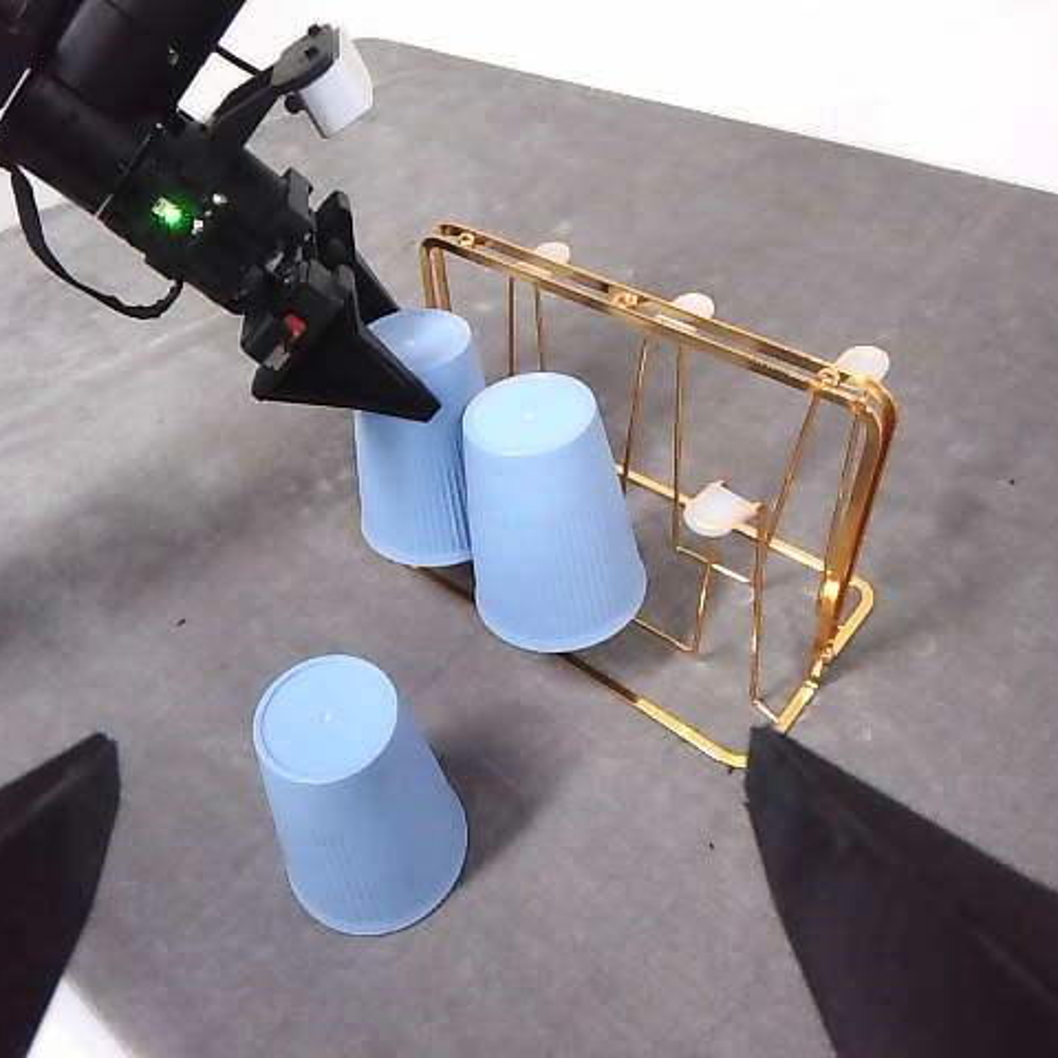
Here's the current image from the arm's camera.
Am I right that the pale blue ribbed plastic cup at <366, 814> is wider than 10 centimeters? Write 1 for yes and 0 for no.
0
